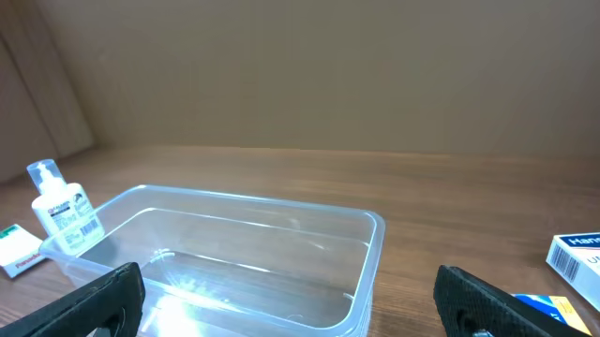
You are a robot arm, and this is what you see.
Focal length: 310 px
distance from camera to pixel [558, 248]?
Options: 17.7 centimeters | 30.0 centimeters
30.0 centimeters
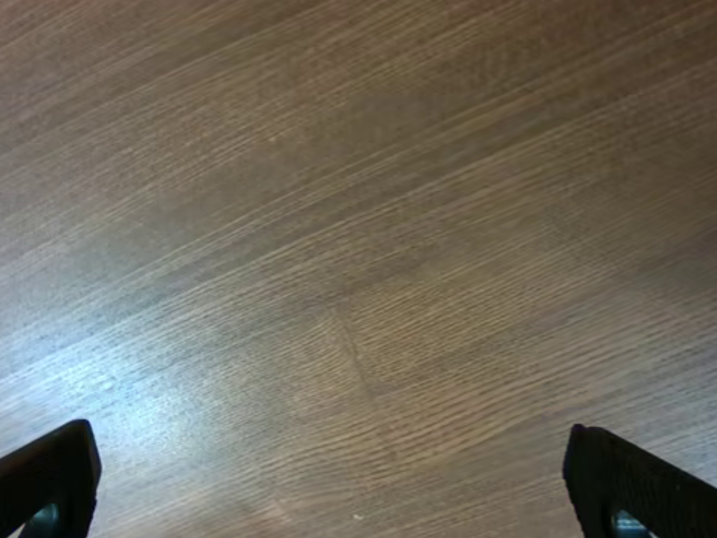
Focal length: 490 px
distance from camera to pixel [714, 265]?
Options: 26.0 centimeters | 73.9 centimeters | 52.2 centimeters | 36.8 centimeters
26.0 centimeters
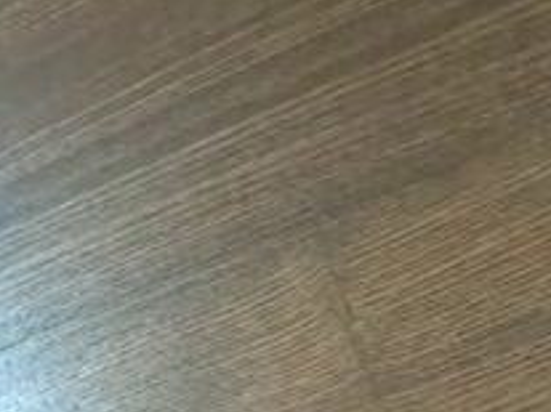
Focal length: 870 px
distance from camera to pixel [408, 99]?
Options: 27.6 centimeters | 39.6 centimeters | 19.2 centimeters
27.6 centimeters
